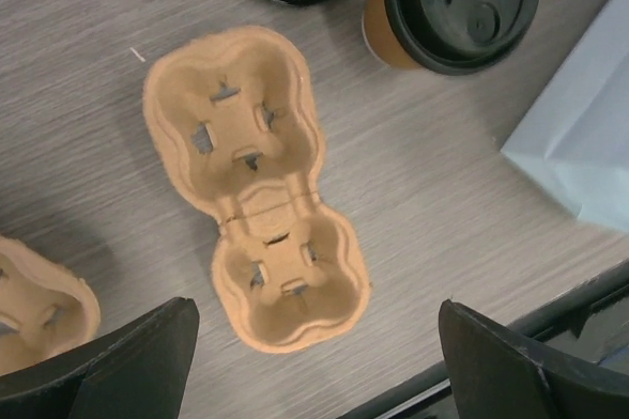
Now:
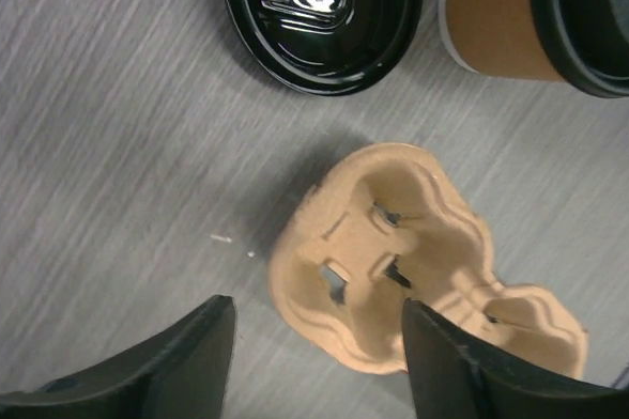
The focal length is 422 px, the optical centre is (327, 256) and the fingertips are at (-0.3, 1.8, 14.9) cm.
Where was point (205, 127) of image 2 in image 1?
out of view
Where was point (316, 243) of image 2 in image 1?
[205, 102]
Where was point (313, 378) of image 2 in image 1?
[149, 215]
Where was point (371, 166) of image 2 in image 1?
[261, 43]
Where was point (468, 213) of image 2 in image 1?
[314, 123]
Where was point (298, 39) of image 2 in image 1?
out of view
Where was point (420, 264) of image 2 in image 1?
[272, 162]
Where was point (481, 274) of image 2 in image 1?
[308, 180]
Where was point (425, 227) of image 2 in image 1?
[286, 129]
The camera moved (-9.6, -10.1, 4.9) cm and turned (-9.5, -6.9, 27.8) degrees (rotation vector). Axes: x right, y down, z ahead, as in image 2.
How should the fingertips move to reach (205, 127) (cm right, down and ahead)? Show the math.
Match in image 1: out of view, so can't triangulate
Depth ~ 20.1 cm
Right of the camera = (x - centre x) * depth / focal length = (205 - 327) * 20.1 / 422 = -5.8 cm
Down from the camera = (y - centre y) * depth / focal length = (127 - 256) * 20.1 / 422 = -6.1 cm
Offset = (right, down, depth) - fingertips = (-5.8, -6.1, 20.1) - (-0.3, 1.8, 14.9) = (-5.5, -7.9, 5.2) cm
Between the fingers? no
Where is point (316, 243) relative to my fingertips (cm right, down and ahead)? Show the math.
Match in image 1: (205, 102)
Lens distortion: small
Without the rotation = (205, 102) rotated by (9.5, 6.9, -27.8) degrees = (175, 95)
Parallax in y = 95 - 243 = -148 px
Pixels from centre = 95 - 256 = -161 px
Depth = (focal length * move down - pixels from centre * move ahead) / parallax = (422 * (-10.1) - (-161) * 4.9) / (-148) = (-4262.2 - (-788.9)) / (-148) = -3473.3 / (-148) = 23.5 cm
Right of the camera = (x - centre x) * depth / focal length = (316 - 327) * 23.5 / 422 = -0.6 cm
Down from the camera = (y - centre y) * depth / focal length = (243 - 256) * 23.5 / 422 = -0.7 cm
Offset = (right, down, depth) - fingertips = (-0.6, -0.7, 23.5) - (-0.3, 1.8, 14.9) = (-0.3, -2.5, 8.6) cm
Between the fingers? no
